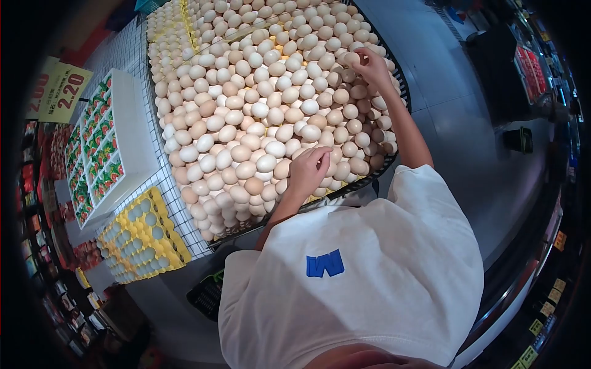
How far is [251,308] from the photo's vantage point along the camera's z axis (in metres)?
0.217

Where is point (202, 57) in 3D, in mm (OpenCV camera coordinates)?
(-288, -372, 378)

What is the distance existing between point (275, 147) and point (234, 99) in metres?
0.188

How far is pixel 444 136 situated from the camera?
4.587 feet

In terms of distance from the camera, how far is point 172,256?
18.51 inches

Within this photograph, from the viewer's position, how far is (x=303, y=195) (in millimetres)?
400

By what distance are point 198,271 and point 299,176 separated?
1.757 meters

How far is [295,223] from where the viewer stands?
353mm

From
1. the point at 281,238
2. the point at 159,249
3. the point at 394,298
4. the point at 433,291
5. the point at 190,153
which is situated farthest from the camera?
the point at 159,249

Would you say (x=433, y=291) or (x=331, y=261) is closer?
(x=433, y=291)

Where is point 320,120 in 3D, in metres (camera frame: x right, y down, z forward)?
(0.041, -0.177, 0.469)

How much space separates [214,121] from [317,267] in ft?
1.349

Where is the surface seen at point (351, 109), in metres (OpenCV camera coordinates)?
(0.122, -0.206, 0.449)

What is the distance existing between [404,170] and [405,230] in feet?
0.510

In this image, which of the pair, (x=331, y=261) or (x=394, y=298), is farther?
(x=331, y=261)

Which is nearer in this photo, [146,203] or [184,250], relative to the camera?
[146,203]

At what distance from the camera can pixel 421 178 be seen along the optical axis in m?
0.300

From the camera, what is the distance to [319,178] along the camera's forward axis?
0.400 metres

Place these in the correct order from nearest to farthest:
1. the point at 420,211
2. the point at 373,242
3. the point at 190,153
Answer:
the point at 420,211, the point at 373,242, the point at 190,153

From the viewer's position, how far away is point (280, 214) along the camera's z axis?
1.362 feet

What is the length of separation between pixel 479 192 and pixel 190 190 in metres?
3.266

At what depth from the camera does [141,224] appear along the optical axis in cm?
45.7

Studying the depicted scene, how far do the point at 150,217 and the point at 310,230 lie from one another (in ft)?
1.697
